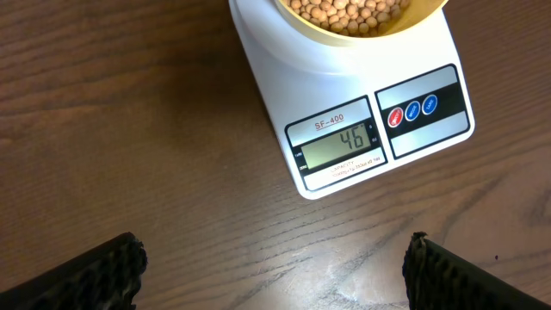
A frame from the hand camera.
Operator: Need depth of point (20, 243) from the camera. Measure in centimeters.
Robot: 22 cm
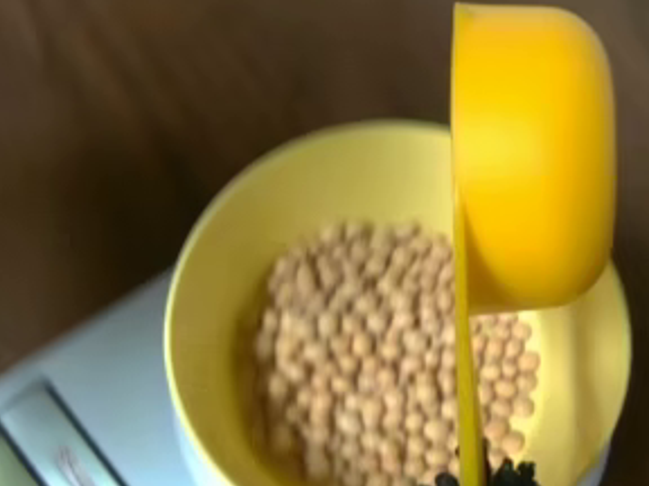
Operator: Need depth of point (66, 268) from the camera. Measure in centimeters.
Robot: 28 cm
